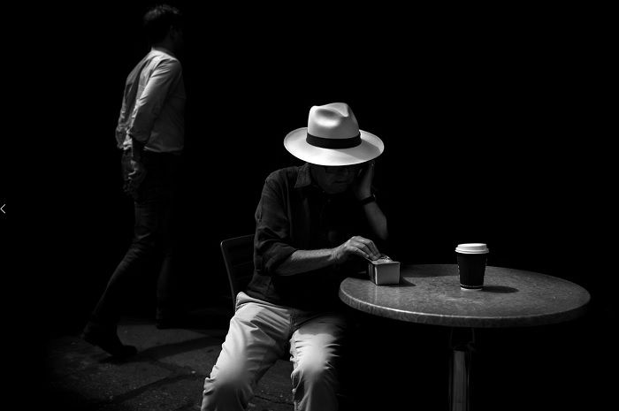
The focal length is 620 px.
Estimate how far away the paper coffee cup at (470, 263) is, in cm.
219.7
